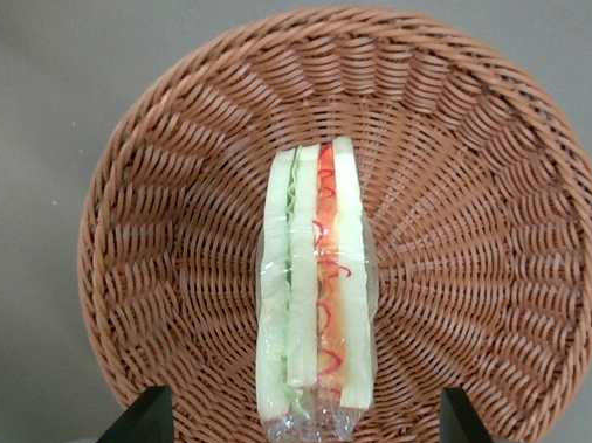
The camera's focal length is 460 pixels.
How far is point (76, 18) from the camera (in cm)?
27.2
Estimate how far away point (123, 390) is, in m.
0.259
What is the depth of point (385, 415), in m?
0.308
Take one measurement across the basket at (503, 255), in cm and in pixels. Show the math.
Real size ≈ 29.0 cm
Edge pixels: (112, 392), (570, 129)
Size in the image = sqrt((570 - 112)^2 + (392 - 129)^2) = 528 px
